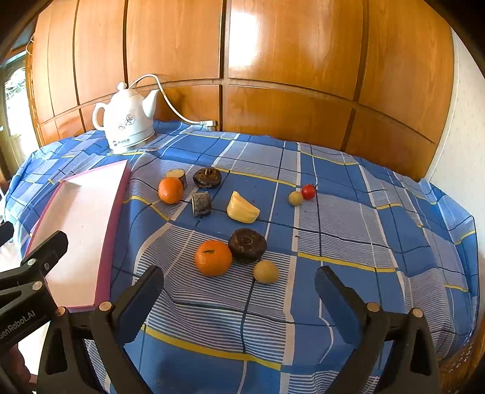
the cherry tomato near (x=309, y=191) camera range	30.3 centimetres.
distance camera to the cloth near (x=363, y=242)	24.2 centimetres.
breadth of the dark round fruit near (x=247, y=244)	4.2 centimetres.
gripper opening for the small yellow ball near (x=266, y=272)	2.8 centimetres.
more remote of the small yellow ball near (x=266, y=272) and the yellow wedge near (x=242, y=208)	The yellow wedge.
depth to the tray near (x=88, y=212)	25.1 centimetres.
